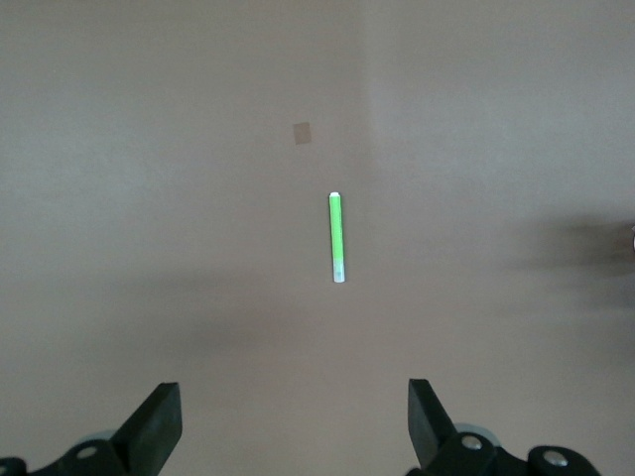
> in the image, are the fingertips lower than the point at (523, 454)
Nope.
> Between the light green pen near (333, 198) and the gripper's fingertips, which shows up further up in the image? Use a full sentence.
In the image, the light green pen near (333, 198) appears further up.
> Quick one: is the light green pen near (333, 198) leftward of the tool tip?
Nope.
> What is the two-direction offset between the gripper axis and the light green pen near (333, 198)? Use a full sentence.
Move the gripper 2.9 cm to the right and 9.0 cm up.
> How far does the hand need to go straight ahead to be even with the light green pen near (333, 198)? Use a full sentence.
Measured along the approach axis, the fingertips are short of the light green pen near (333, 198) by 40.4 cm.
